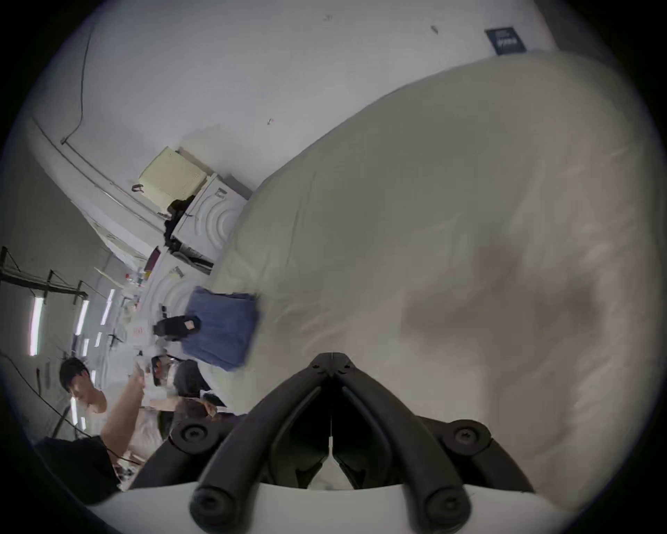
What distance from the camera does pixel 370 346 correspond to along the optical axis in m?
0.212

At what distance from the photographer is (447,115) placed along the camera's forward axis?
11.91 inches

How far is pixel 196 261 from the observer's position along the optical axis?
1.130 m

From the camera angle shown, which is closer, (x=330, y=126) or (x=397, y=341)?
(x=397, y=341)

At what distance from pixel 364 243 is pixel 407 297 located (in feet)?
0.382

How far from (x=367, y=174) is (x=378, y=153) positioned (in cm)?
7.9

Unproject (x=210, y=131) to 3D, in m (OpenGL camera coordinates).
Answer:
(-0.856, 0.936, -0.977)

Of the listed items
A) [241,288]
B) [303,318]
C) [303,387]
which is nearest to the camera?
[303,387]

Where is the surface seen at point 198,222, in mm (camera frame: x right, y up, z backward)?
(-894, 296, -1094)

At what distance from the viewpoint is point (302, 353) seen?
0.274 metres

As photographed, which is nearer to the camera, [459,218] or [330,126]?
[459,218]

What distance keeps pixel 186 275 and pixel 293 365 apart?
3.669ft

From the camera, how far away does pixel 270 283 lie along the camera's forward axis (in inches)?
16.98

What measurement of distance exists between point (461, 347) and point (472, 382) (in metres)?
0.036

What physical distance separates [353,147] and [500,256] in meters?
0.516

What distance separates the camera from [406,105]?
1.527 feet

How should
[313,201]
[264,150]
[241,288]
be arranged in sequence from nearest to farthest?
[313,201] < [241,288] < [264,150]

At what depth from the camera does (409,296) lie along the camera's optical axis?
0.210m

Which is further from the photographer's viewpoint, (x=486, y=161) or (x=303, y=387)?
(x=486, y=161)

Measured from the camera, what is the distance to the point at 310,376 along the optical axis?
3.16 inches

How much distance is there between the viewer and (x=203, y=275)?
1091 millimetres

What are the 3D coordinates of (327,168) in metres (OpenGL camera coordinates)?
(-0.019, 0.307, -0.563)

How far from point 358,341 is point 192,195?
4.876 feet
